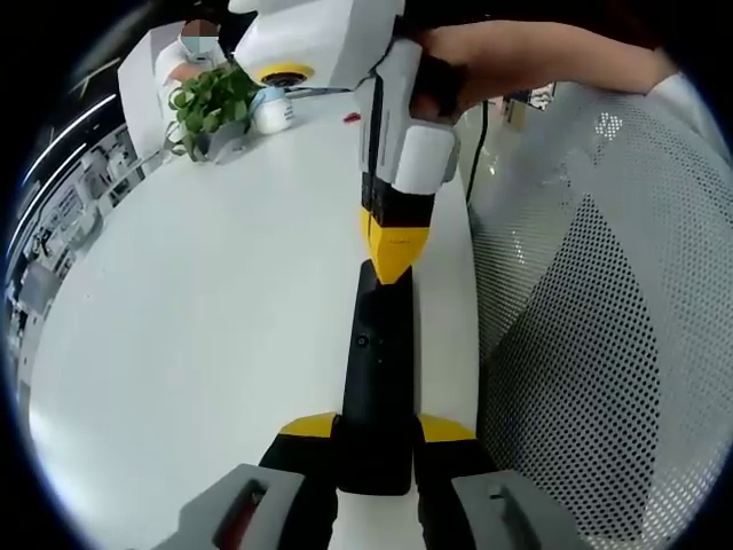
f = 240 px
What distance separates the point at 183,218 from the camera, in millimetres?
approximately 266 mm
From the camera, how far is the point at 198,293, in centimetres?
approximately 17.8 cm
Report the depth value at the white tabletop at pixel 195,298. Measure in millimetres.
approximately 176 mm
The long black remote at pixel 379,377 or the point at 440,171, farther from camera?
the long black remote at pixel 379,377
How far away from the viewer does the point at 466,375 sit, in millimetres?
approximately 136 mm
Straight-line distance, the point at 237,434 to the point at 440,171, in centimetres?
approximately 18.1 cm
